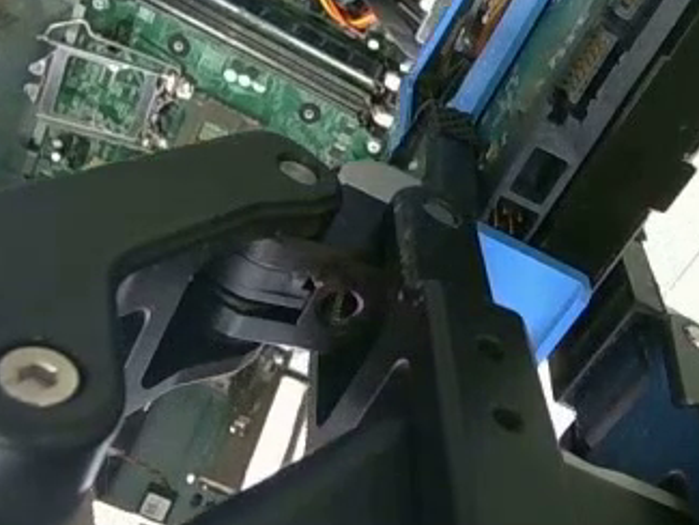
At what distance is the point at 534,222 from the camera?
0.13 meters

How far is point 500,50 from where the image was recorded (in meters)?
0.15

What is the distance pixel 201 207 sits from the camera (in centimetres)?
9.7

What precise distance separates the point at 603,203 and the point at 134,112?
1.288 ft

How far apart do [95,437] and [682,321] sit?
0.290ft

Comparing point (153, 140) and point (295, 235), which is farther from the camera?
point (153, 140)

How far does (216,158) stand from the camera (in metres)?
0.11

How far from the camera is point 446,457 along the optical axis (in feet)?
0.24

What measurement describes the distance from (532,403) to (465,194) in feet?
0.17

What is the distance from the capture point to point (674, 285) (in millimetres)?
496

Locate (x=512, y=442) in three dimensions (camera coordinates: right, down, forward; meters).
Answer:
(0.015, 0.016, 0.077)

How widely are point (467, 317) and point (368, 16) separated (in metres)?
0.32

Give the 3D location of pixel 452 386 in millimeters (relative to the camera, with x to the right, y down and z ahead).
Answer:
(10, 12, 81)

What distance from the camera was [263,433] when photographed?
0.51 meters

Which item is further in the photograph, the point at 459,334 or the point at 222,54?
the point at 222,54

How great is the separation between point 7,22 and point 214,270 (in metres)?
0.37

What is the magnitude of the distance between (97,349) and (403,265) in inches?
1.71

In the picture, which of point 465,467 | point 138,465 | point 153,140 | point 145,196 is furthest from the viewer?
point 153,140

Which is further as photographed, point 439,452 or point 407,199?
point 407,199

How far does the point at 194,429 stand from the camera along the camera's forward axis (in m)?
0.48

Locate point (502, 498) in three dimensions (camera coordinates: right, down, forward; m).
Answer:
(0.013, 0.020, 0.070)

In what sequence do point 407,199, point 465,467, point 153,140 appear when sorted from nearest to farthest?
point 465,467 < point 407,199 < point 153,140

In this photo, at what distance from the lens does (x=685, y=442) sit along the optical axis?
0.10 metres
